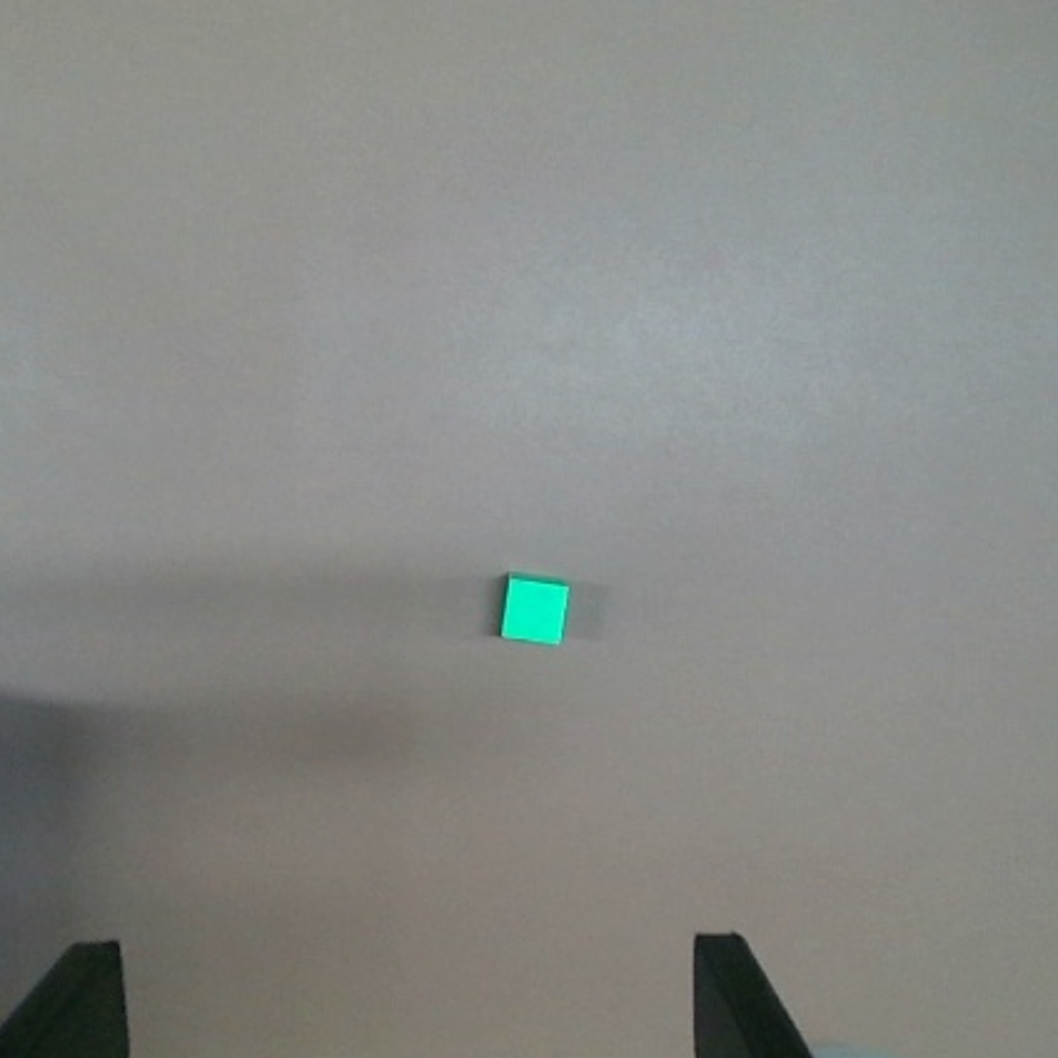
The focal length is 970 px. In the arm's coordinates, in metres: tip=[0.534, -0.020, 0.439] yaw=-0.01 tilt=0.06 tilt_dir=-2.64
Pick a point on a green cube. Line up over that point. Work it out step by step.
Green cube: pixel (537, 600)
Going straight down, the gripper lands at: (489, 594)
Error right in the picture ≈ 0.029 m
Error up in the picture ≈ 0.000 m
Picture right, in the arm's axes = (cos(yaw), sin(yaw)) = (cos(-0.01), sin(-0.01)) = (1.000, -0.010)
Picture up, in the arm's axes = (-sin(yaw), cos(yaw)) = (0.010, 1.000)
Move = error right × picture right + error up × picture up = 0.029 × (1.000, -0.010) + 0.000 × (0.010, 1.000) = (0.029, 0.000) m
Target = tip + move = (0.534, -0.020) + (0.029, 0.000) = (0.563, -0.020) m
Distance to move = √(0.029² + 0.000²) = 0.029 m
Lined up already (within 0.02 m)? 0.029 ≥ 0.02, so no
